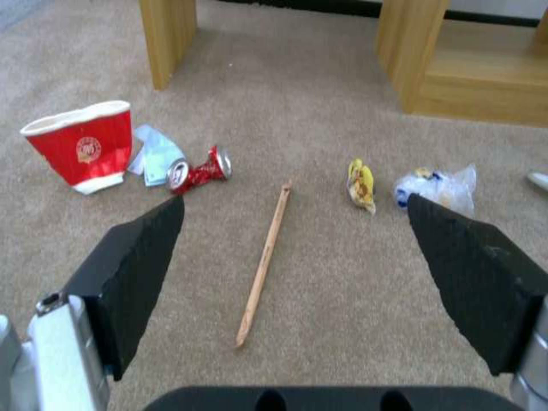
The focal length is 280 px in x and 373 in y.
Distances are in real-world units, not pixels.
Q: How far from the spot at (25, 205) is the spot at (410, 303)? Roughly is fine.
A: 66 cm
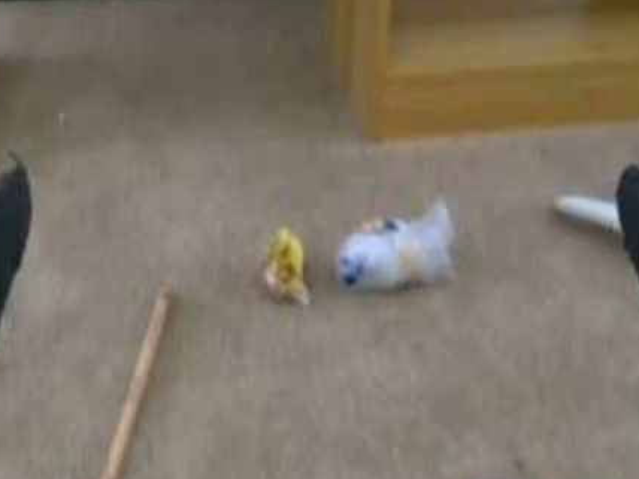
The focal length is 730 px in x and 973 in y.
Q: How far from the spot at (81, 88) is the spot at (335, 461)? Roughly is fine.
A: 79 cm
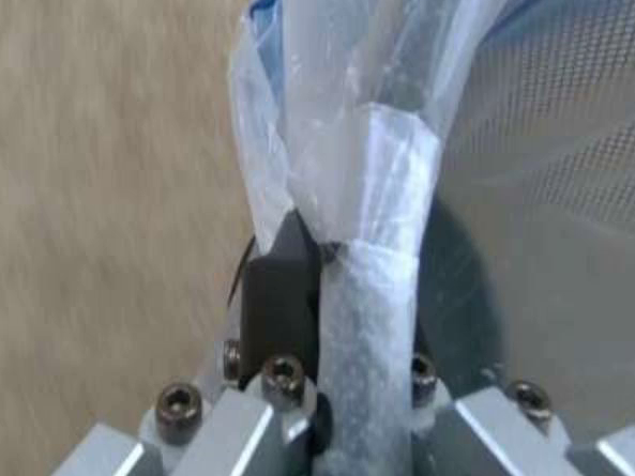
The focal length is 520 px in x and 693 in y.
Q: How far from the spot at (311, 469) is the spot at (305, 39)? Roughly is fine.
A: 8 cm
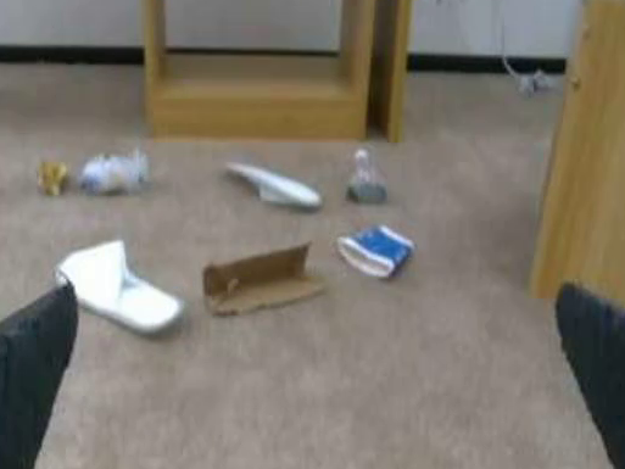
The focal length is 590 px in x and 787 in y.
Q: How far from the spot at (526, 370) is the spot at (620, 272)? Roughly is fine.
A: 23 cm
